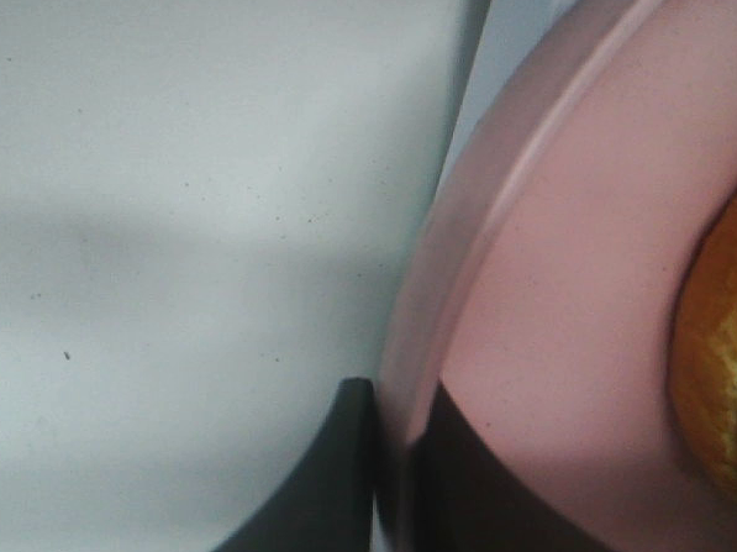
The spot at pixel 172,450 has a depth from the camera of 0.192 metres.
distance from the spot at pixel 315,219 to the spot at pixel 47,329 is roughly 0.079 metres
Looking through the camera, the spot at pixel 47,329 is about 0.164 metres away.
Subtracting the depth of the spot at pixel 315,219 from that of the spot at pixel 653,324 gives -0.050 metres.
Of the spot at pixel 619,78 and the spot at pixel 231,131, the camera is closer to the spot at pixel 619,78.
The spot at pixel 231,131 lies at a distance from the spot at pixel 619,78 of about 0.103 metres.
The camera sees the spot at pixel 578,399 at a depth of 0.138 metres.
